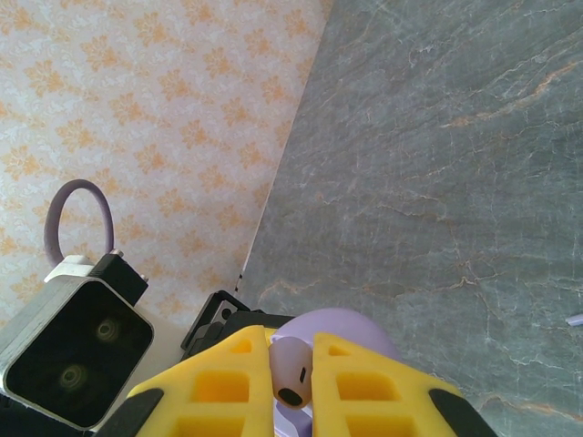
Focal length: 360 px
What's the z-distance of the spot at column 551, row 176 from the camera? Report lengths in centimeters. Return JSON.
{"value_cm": 28.1}

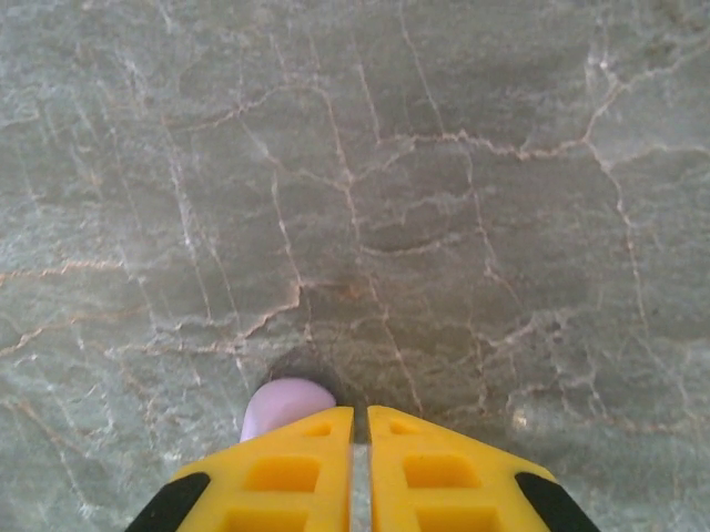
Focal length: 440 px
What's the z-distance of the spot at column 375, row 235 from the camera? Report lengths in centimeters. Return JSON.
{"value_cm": 8.2}

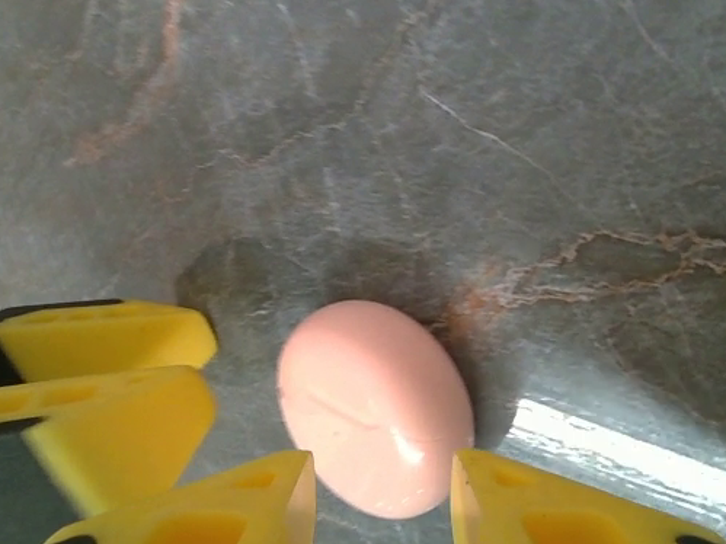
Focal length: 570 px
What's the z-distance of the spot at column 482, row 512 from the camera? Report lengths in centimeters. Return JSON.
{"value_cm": 6.9}

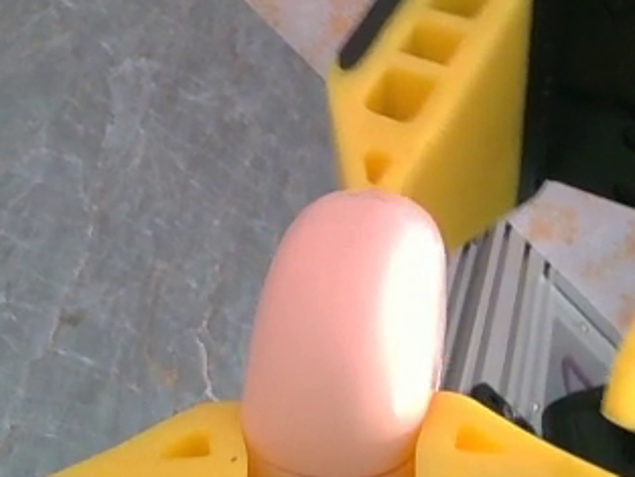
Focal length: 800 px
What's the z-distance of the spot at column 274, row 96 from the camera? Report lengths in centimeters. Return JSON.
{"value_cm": 65.1}

